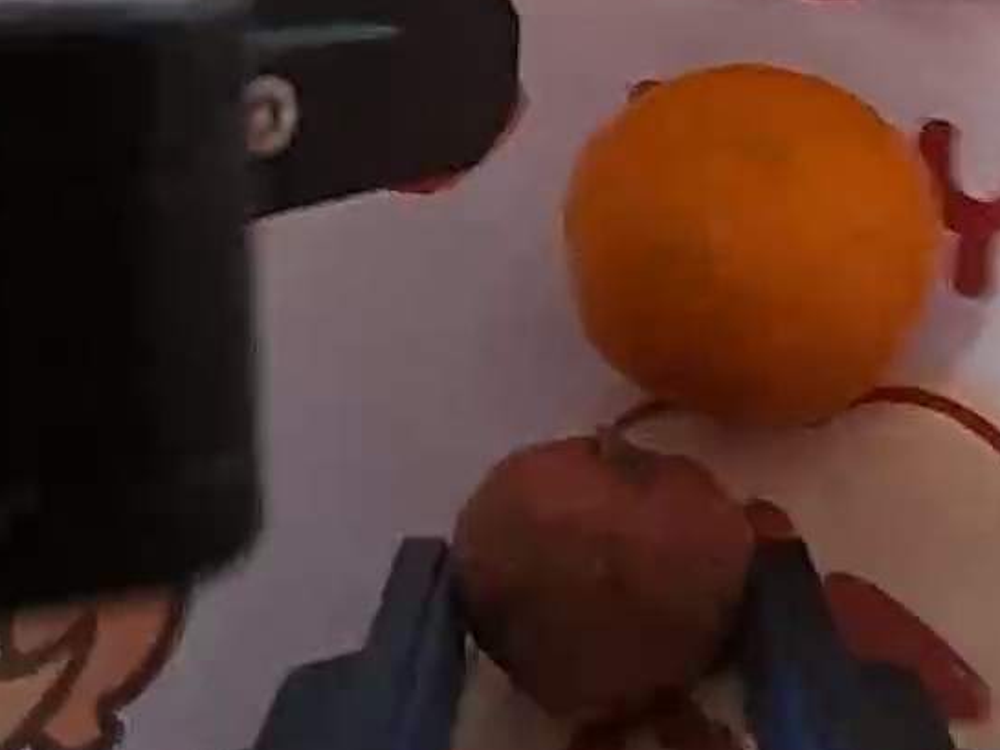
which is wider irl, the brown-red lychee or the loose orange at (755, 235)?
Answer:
the loose orange
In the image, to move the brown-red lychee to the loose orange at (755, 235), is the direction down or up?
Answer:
up
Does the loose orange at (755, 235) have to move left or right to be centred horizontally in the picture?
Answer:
left
